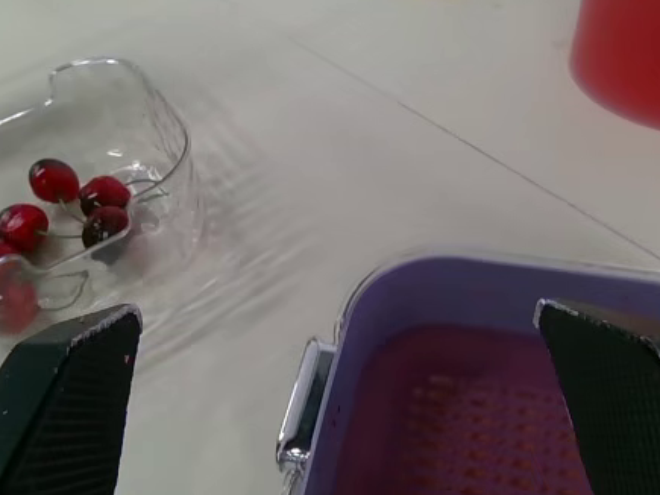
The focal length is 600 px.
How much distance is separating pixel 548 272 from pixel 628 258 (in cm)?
12.6

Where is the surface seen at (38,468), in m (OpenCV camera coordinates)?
(-0.031, 0.023, 0.059)

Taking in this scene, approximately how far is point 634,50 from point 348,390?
0.926ft

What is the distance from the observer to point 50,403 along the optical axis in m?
0.06

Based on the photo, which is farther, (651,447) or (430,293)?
(430,293)

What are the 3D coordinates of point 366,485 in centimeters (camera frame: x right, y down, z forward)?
(1.4, 9.4, 23.2)

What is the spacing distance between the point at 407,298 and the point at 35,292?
206mm

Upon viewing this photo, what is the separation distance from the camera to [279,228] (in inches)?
13.98

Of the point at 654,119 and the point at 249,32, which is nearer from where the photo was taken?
the point at 654,119

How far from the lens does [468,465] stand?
23.1 cm

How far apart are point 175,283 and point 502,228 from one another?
0.19 m

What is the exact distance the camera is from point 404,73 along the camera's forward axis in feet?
1.49

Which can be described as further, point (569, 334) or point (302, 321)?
point (302, 321)

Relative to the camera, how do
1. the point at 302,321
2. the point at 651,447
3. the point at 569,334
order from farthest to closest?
1. the point at 302,321
2. the point at 569,334
3. the point at 651,447

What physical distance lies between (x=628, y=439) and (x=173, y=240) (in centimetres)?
30.8

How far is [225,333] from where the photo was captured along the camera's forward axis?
307 mm

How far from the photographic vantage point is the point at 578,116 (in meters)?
0.41

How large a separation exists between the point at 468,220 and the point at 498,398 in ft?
0.42

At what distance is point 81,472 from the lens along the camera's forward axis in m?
0.07

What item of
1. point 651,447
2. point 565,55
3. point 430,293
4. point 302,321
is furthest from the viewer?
point 565,55

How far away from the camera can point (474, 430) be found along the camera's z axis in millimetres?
239

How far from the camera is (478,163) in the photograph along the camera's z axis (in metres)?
0.38

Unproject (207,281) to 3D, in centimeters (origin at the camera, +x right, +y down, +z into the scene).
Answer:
(-7.0, 1.9, 33.2)
